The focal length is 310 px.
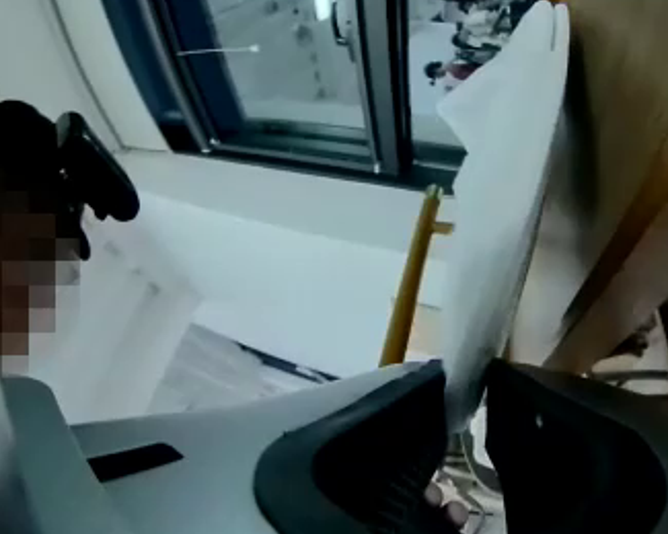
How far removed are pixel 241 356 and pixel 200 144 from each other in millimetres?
5127

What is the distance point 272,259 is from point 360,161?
0.51m

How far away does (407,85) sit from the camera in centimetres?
78.0

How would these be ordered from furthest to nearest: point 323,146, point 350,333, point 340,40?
point 350,333, point 323,146, point 340,40

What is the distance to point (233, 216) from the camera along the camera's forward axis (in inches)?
42.94

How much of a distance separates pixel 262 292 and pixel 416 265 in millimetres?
1379

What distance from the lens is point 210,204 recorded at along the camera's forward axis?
3.776 feet

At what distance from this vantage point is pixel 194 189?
1.22 meters

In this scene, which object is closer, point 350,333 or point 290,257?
point 290,257

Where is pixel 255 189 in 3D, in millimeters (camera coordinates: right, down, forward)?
(-281, -260, 1124)

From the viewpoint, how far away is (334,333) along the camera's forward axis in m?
1.83

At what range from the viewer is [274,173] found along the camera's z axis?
1.14 meters

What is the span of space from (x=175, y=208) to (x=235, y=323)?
1.57m

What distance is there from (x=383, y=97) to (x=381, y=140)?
0.15 meters

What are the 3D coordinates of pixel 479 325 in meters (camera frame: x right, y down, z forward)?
(0.047, 0.021, 0.095)

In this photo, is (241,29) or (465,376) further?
(241,29)

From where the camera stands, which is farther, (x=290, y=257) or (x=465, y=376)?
(x=290, y=257)

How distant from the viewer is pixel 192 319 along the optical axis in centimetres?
244.3

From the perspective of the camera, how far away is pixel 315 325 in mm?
1811

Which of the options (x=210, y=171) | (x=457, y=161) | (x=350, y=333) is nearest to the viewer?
(x=457, y=161)

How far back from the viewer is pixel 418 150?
101.3 cm

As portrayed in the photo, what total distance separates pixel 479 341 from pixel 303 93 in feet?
3.90

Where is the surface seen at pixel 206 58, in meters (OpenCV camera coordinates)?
(-0.522, -0.717, 1.036)
